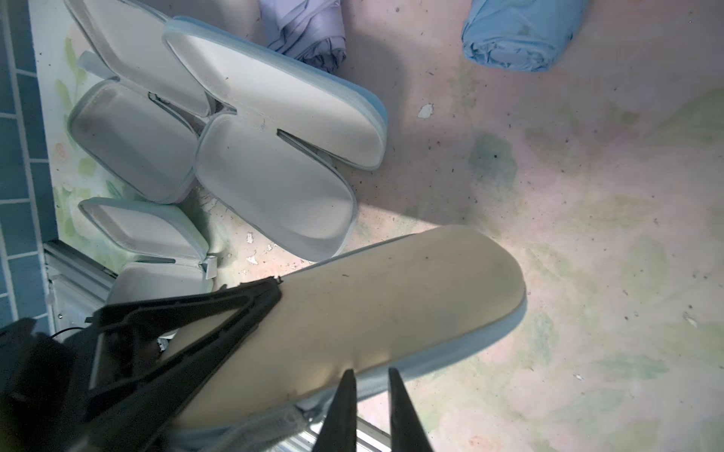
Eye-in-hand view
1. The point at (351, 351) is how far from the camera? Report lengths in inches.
4.1 in
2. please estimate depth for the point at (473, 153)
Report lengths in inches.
7.8 in
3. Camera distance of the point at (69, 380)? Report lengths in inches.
3.7 in
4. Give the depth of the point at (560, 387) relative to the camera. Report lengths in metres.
0.208 m
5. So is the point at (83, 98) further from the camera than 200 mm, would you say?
Yep
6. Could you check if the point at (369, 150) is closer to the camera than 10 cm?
Nope
